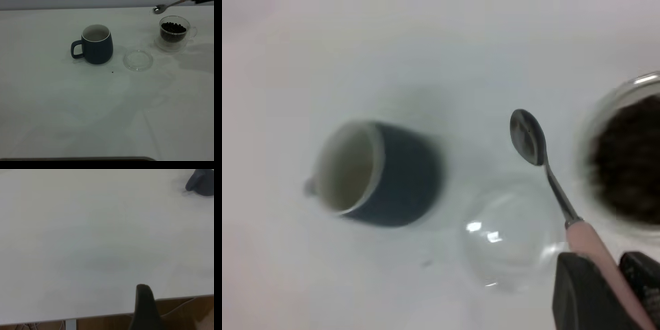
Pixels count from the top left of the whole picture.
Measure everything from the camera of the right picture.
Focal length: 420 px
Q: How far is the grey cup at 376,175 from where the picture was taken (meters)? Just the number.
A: 0.321
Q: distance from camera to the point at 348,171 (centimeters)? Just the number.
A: 37.2
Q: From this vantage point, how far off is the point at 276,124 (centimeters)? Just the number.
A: 57.5
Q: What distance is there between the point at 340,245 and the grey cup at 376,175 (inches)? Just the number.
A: 6.7
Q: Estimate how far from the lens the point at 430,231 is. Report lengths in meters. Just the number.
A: 0.393
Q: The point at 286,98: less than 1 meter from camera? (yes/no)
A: Yes
